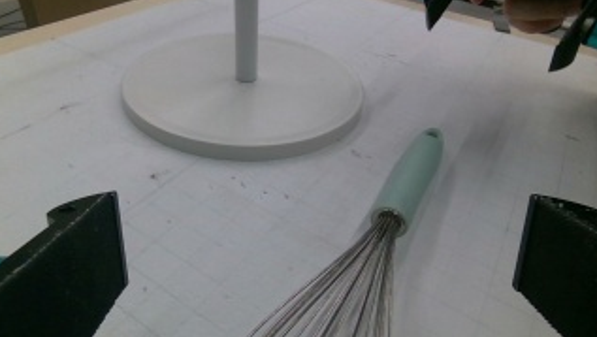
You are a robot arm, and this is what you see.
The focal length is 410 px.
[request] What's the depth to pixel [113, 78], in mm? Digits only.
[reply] 366
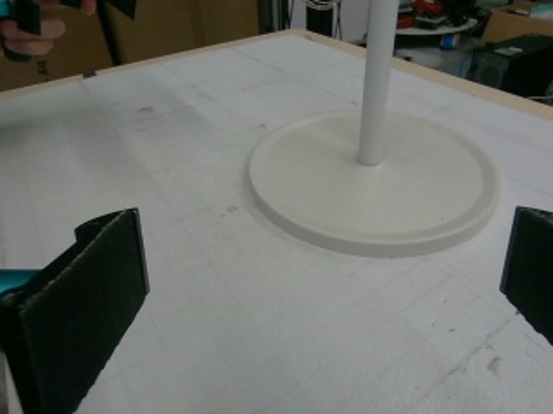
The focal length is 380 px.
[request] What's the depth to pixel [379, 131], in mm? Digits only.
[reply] 300
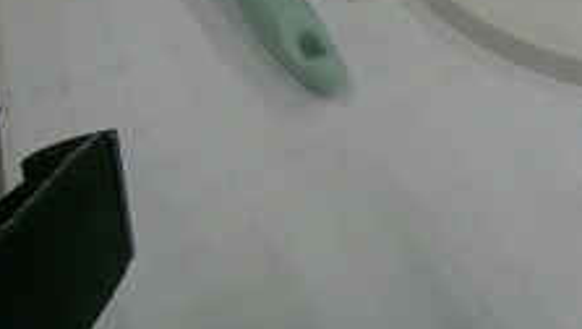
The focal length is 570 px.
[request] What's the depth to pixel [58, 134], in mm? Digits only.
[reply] 222
